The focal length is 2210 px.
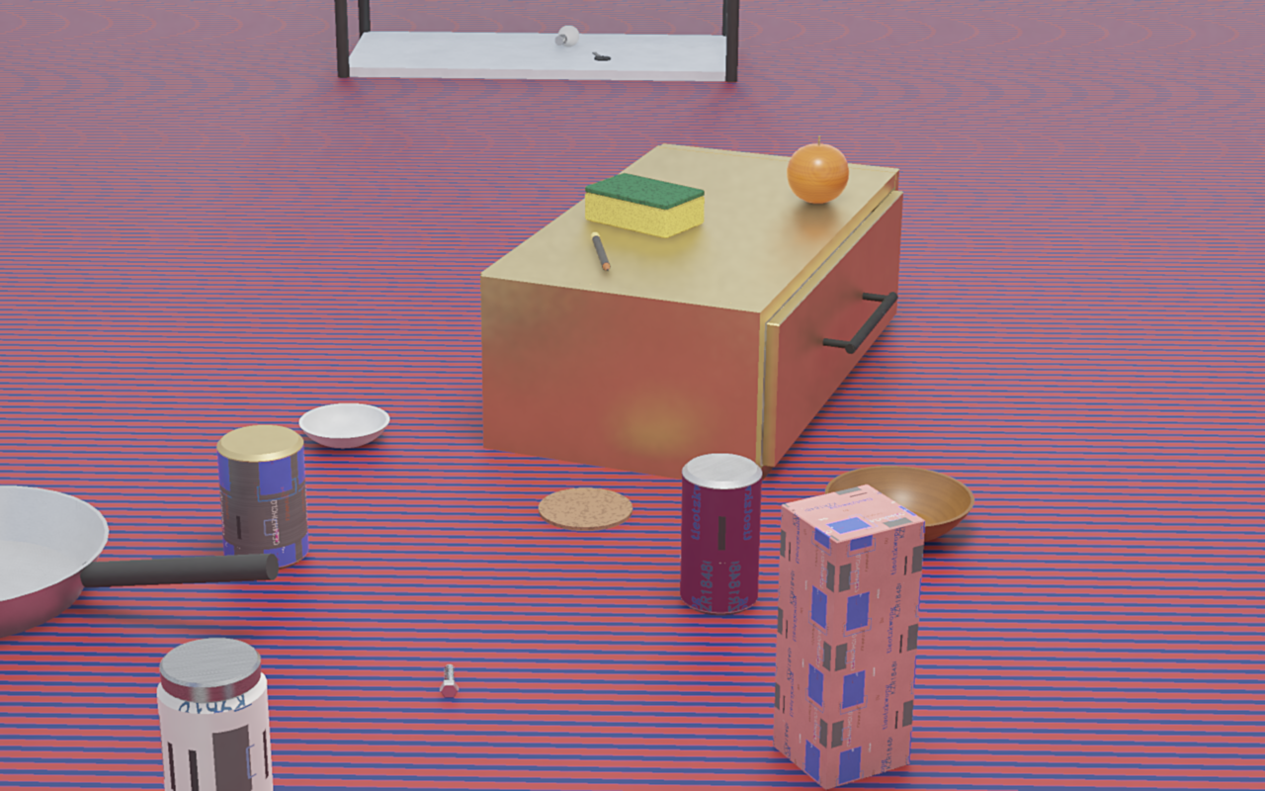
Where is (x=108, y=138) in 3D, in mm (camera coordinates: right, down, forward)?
(-765, -374, 3225)

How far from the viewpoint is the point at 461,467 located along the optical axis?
2.13 metres

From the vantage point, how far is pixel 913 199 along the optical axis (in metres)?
2.97

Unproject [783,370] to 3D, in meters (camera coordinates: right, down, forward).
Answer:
(0.141, -0.024, 2.072)

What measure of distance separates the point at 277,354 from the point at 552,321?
17.42 inches

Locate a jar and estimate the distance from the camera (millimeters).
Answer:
(214, 718), 1445 millimeters

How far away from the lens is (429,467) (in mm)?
2127

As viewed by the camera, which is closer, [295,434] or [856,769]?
[856,769]

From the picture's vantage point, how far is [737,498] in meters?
1.80

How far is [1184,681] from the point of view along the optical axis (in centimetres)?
174.6

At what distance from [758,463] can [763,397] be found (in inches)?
2.44

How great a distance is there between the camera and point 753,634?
1815 mm

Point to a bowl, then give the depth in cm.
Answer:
[344,424], 221.0 cm

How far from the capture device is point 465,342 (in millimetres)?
2446

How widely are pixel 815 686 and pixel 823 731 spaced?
33 millimetres

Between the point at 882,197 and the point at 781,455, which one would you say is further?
the point at 882,197

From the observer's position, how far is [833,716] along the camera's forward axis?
157.3cm

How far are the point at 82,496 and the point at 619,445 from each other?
505 millimetres

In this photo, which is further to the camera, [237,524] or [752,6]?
[752,6]
